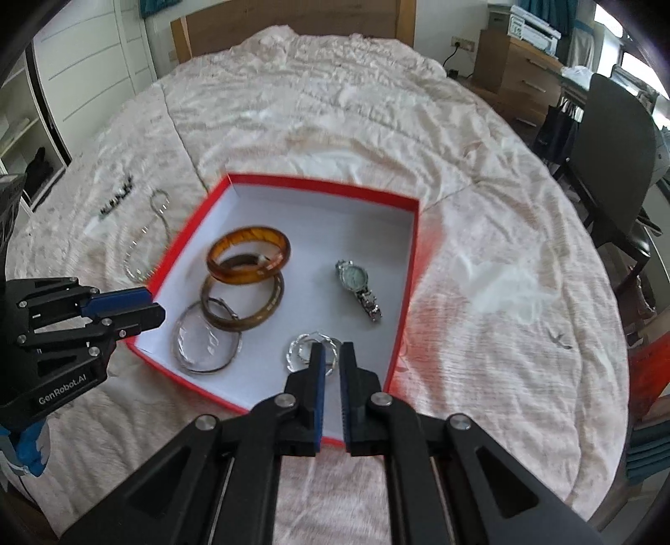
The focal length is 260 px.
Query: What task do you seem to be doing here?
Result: Sorting jewelry into a tray
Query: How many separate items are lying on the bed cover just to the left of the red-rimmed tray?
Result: There are two items lying there.
Query: In terms of depth, which comes first from the camera: the spot at 300,348 or pixel 230,425?
Result: pixel 230,425
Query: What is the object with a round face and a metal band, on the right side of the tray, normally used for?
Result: It is normally worn on the wrist to tell the time.
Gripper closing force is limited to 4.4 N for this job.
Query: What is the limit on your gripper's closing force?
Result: 4.4 N
